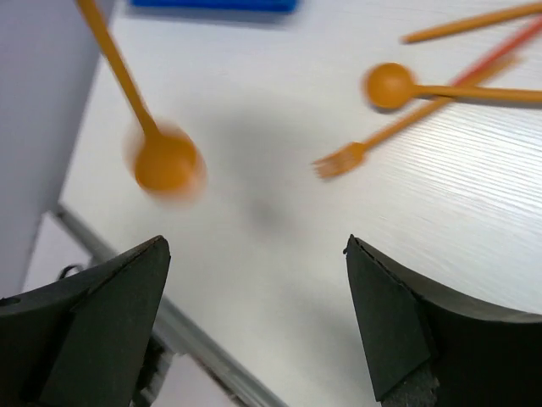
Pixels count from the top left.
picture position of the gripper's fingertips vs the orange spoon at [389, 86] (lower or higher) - Lower
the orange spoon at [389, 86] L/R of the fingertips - Right
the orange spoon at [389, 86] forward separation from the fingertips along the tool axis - 18.3cm
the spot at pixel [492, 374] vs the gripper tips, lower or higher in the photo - Lower
